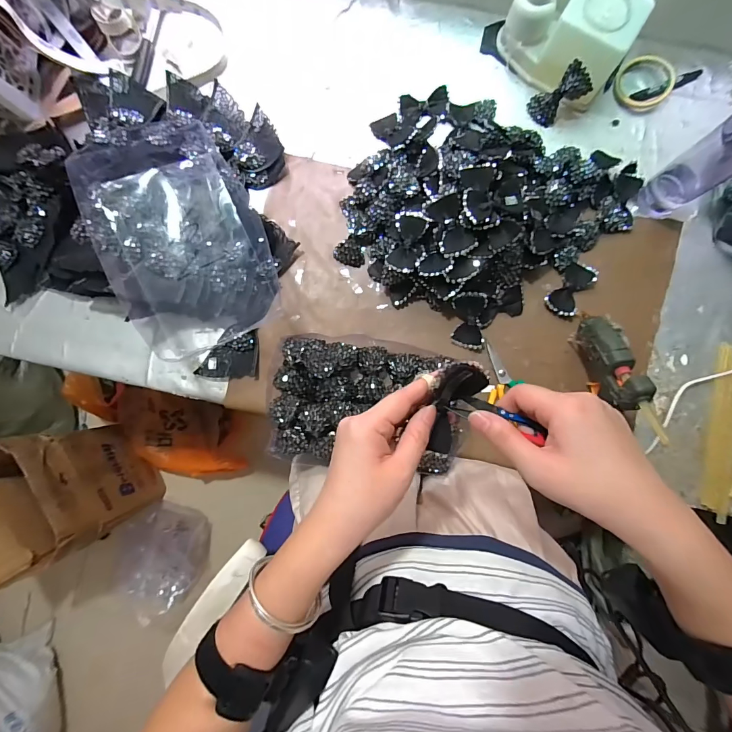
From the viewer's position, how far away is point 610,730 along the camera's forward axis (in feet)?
0.743

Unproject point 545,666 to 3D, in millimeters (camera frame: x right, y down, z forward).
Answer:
(127, 212, 265)

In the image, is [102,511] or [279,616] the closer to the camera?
[279,616]

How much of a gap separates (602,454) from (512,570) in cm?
16.3

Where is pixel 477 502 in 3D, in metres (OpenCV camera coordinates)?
(0.137, 0.169, 0.466)

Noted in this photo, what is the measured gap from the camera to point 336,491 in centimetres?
27.4

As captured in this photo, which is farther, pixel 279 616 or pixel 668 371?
pixel 668 371

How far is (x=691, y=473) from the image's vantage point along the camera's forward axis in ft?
2.029

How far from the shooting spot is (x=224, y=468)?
1234 millimetres

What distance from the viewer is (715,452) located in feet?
2.057

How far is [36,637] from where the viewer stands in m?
1.318

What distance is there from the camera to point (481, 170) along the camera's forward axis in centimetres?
55.3

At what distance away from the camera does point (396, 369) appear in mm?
629

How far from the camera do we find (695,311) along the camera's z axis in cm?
64.6

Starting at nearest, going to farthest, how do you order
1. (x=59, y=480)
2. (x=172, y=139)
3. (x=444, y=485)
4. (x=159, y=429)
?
(x=444, y=485), (x=172, y=139), (x=59, y=480), (x=159, y=429)

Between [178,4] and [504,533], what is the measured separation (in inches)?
38.72

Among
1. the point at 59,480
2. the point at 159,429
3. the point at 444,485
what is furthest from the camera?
the point at 159,429

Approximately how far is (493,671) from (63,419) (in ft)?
5.063

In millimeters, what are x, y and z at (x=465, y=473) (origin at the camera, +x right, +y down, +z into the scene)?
(145, 157, 549)

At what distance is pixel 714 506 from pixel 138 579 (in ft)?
5.103

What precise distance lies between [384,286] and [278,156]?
29.6 cm

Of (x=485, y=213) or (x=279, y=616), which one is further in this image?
(x=485, y=213)

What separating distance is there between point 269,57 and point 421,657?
898 millimetres
